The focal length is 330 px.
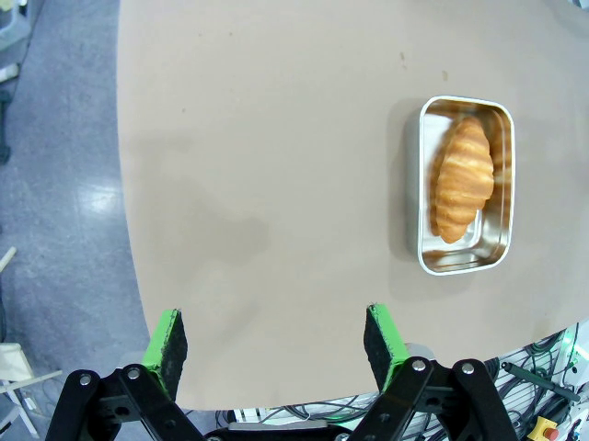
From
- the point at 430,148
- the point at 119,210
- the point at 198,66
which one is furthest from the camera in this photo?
the point at 119,210

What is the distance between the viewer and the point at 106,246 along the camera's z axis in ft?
3.90

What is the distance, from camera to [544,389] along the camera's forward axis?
0.54 metres

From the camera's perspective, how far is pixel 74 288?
3.961ft

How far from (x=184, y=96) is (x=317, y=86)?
0.14 meters

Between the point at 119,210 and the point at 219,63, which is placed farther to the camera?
the point at 119,210

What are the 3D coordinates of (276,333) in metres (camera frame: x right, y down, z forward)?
(-0.021, 0.130, 0.382)

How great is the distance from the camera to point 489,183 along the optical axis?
12.79 inches

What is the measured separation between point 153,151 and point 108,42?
43.64 inches

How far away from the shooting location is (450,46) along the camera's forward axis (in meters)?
0.34

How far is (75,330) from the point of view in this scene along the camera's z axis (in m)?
1.24

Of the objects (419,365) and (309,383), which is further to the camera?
(309,383)

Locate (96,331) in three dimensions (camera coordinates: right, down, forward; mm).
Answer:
(-876, 473, 1253)

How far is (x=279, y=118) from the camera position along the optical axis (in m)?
0.34

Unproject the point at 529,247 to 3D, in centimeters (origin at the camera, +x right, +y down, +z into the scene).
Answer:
(34.0, 3.3, 39.9)

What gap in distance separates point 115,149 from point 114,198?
19.0cm

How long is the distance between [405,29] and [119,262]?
1262 mm

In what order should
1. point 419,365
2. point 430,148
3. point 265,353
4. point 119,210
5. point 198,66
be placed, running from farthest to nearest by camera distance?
point 119,210 > point 265,353 > point 430,148 > point 198,66 > point 419,365

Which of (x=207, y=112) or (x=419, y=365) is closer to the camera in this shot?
(x=419, y=365)

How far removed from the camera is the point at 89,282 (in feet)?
3.96

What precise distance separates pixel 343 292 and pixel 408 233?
10.2 cm

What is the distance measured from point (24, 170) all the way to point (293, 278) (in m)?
1.39

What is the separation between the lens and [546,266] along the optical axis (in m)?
0.41
